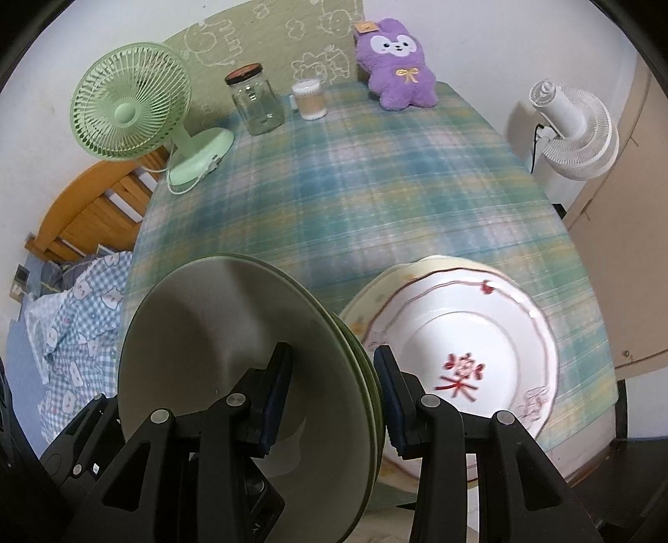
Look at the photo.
1. The point at 496,210 nearer to the lens than the point at 393,149?
Yes
2. I need to know: is the tablecloth at 355,201 over 0.46m from the camera?
No
3. Give the depth of the point at 299,120 relative to the camera.
0.432m
4. Which of the point at 257,412 and the point at 216,340 is the camera farther from?
The point at 216,340
5. What's the 3D distance the tablecloth at 355,201 to the point at 216,340?
0.255m
